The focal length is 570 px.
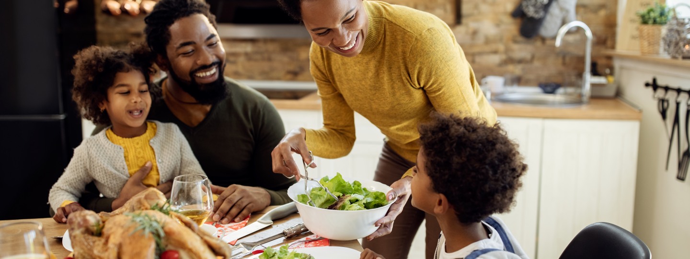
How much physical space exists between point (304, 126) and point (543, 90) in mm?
1326

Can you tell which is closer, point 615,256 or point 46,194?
point 615,256

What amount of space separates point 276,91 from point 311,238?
220cm

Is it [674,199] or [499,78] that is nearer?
[674,199]

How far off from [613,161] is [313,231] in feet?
6.20

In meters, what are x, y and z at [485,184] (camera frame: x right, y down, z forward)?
(0.26, 0.10, 1.06)

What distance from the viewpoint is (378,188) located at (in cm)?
136

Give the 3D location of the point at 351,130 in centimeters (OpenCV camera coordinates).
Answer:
(2, 0, 179)

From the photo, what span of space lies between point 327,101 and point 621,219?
1694 millimetres

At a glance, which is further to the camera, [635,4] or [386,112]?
[635,4]

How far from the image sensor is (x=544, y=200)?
8.80 ft

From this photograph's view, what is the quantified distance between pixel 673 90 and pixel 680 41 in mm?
192

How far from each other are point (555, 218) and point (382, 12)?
1692 millimetres

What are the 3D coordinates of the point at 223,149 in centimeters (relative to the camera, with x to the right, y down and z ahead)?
(-38, 6, 179)

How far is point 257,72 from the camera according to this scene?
3457 mm

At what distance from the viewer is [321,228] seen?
1.20m

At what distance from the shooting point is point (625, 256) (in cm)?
110

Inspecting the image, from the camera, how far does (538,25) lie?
10.1 feet

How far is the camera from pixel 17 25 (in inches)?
114

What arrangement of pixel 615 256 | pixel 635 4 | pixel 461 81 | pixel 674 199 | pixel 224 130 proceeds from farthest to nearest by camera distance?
pixel 635 4
pixel 674 199
pixel 224 130
pixel 461 81
pixel 615 256

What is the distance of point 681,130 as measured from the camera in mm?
2146

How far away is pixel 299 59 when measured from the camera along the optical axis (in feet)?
11.2

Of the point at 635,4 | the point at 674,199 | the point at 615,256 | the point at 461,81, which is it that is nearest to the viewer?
the point at 615,256
